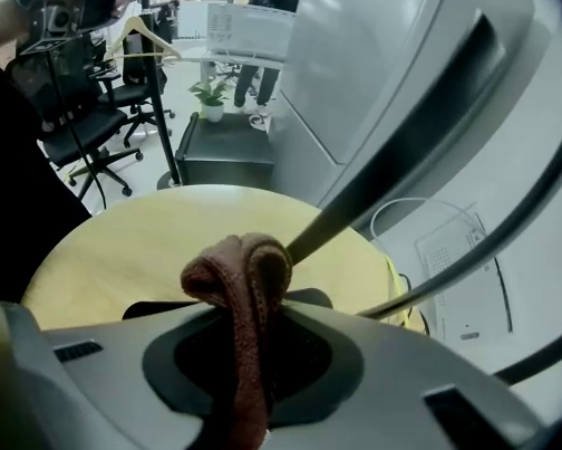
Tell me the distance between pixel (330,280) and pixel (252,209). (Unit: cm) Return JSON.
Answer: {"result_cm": 14.1}
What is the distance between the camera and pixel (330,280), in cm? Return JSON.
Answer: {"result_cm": 21.4}
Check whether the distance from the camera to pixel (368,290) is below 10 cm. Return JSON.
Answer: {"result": false}
